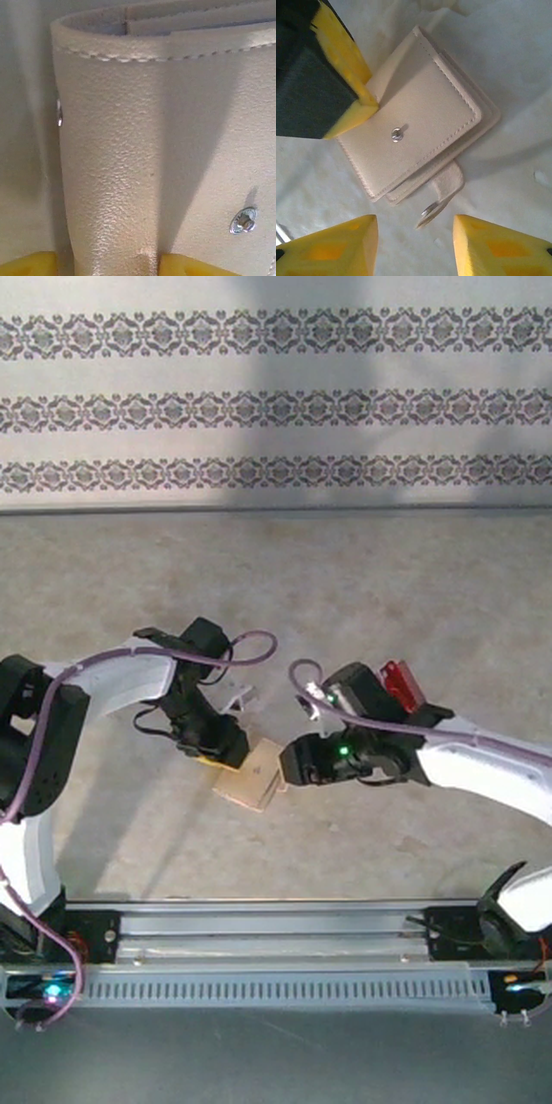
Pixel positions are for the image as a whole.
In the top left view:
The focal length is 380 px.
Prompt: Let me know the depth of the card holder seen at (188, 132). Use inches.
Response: 3

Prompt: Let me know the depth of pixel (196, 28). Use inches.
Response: 3

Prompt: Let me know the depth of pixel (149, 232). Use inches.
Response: 3

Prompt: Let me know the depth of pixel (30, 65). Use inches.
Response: 3

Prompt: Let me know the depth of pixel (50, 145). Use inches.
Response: 3

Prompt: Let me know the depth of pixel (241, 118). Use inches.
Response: 3

